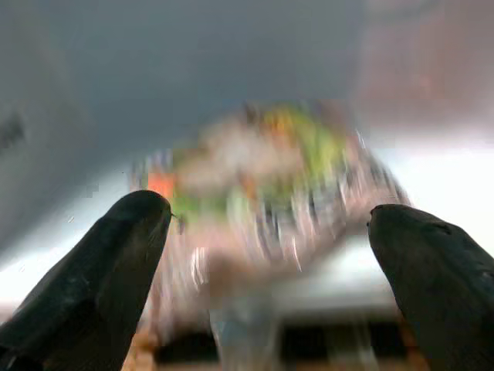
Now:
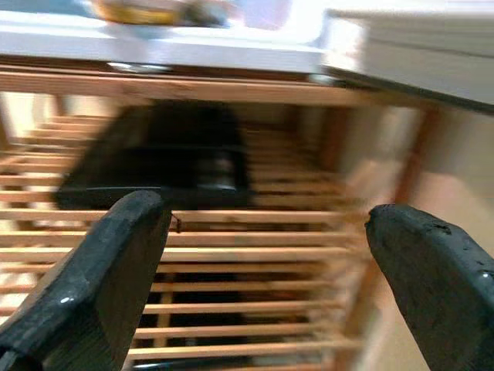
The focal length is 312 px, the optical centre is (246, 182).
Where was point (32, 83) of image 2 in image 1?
out of view
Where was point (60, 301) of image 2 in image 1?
on the gripper
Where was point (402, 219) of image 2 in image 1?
on the gripper
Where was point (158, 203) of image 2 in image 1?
on the gripper
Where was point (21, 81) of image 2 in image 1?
out of view
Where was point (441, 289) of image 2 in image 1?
on the gripper
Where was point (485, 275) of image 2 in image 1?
on the gripper
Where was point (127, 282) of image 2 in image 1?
on the gripper
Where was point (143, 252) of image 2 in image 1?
on the gripper
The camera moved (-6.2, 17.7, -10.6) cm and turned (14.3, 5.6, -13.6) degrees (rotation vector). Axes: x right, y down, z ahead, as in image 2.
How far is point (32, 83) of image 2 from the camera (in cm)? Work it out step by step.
Same point in image 1: out of view, so can't triangulate
Depth ≈ 27.4 cm
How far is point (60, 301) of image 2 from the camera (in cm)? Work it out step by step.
Same point in image 1: it moves with the camera, so can't triangulate
Depth ≈ 5.5 cm
